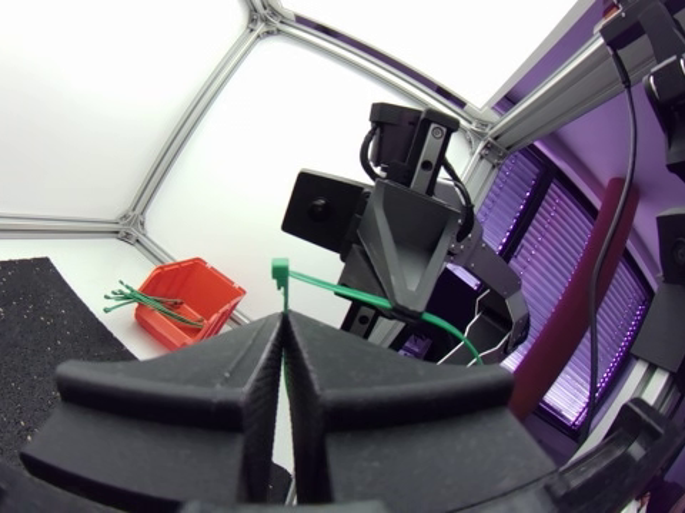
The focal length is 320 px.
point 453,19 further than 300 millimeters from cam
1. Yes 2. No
1
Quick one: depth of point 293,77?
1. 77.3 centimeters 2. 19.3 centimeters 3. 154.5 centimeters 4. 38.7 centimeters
1
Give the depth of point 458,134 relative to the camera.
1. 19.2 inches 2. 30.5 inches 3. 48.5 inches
2
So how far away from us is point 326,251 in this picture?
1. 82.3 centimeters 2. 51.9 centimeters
1
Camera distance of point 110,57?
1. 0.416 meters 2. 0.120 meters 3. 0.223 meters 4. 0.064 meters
1
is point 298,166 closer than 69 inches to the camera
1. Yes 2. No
1
